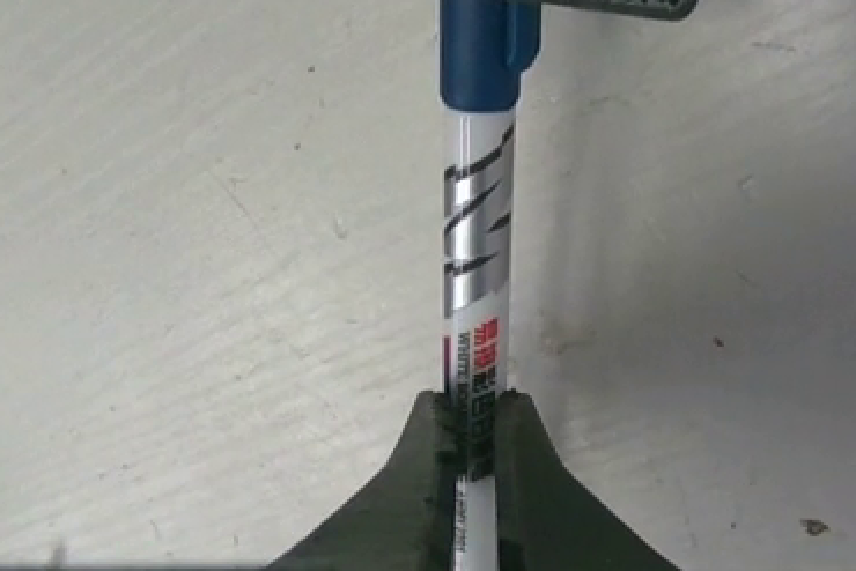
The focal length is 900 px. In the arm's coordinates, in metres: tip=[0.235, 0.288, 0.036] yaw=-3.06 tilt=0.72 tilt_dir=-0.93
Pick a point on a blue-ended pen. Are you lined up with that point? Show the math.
Blue-ended pen: at (489, 35)
Going straight down, the gripper lands at: (524, 376)
Error right in the picture ≈ 0.009 m, after correcting for the viewing angle (in raw pixels, the point is left of the landing spot)
Error up in the picture ≈ 0.059 m
Picture right, in the arm's axes = (cos(yaw), sin(yaw)) = (cos(-3.06), sin(-3.06)) = (-0.997, -0.082)
Picture up, in the arm's axes = (-sin(yaw), cos(yaw)) = (0.082, -0.997)
Move = error right × picture right + error up × picture up = 0.009 × (-0.997, -0.082) + 0.059 × (0.082, -0.997) = (-0.004, -0.060) m
Target = tip + move = (0.235, 0.288) + (-0.004, -0.060) = (0.231, 0.228) m
Length of the move = √((-0.004)² + (-0.060)²) = 0.060 m
Lined up (within 0.02 m)? 0.060 ≥ 0.02, so no
